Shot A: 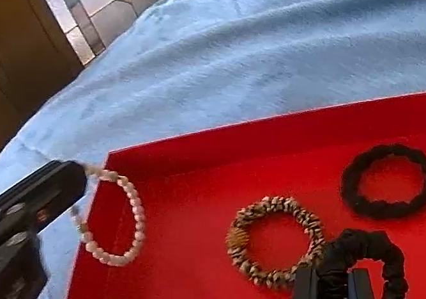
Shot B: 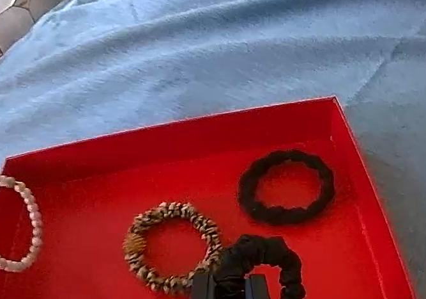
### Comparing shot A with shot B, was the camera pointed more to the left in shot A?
yes

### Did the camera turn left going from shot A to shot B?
no

